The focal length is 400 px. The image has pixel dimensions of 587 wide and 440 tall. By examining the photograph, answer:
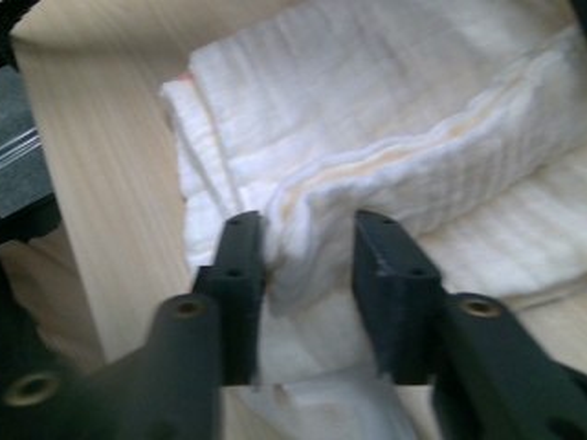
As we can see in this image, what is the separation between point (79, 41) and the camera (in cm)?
22.3

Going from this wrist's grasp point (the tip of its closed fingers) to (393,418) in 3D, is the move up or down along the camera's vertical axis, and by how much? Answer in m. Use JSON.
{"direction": "down", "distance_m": 0.047}

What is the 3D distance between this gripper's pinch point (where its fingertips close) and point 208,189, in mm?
55

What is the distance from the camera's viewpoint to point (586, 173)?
0.445ft

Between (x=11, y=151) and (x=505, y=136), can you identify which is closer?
(x=505, y=136)

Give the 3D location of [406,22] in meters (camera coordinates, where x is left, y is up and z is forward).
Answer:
(-0.049, 0.086, 0.175)

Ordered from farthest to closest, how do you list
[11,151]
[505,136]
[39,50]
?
[11,151]
[39,50]
[505,136]

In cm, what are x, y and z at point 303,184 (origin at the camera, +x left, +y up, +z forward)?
(-0.3, 1.0, 10.9)

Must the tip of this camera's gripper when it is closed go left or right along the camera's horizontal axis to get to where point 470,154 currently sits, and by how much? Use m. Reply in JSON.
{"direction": "right", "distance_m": 0.045}

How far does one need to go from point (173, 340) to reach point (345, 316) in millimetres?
52

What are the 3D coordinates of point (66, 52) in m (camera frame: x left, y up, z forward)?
(0.129, 0.096, 0.219)

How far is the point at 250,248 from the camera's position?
0.083 meters

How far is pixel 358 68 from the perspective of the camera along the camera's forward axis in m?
0.169

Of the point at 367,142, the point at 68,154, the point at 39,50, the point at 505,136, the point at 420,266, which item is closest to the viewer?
the point at 420,266

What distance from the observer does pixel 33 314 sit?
230 mm

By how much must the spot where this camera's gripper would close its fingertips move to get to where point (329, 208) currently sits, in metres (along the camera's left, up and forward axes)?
(-0.006, 0.009, -0.010)

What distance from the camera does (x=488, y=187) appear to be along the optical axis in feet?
0.399

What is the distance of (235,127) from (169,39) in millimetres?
88

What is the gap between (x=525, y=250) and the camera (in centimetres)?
12.6

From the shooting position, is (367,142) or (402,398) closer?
(402,398)

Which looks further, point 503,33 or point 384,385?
point 503,33

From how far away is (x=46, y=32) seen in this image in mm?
234

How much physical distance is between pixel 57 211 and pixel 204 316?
34.0cm

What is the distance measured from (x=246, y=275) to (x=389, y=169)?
0.177 feet

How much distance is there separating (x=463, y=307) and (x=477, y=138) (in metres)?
0.057

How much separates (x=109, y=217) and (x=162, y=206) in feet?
0.075

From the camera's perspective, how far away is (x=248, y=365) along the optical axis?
7.5cm
